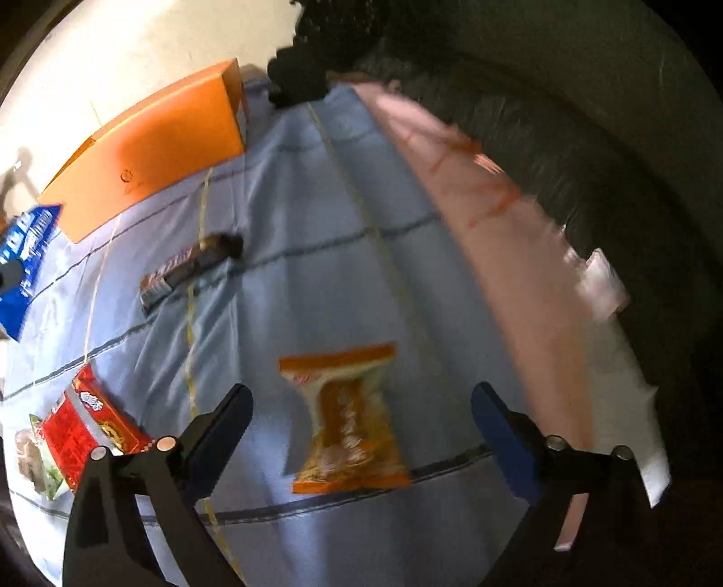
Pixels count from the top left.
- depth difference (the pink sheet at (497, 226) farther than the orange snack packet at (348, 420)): 7 cm
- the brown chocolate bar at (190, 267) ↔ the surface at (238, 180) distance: 13 cm
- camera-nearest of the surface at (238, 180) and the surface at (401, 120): the surface at (238, 180)
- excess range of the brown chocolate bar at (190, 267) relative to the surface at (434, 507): 8 cm
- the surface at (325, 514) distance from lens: 10 cm
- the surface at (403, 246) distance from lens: 19 cm
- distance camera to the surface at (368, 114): 33 cm
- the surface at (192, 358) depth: 15 cm
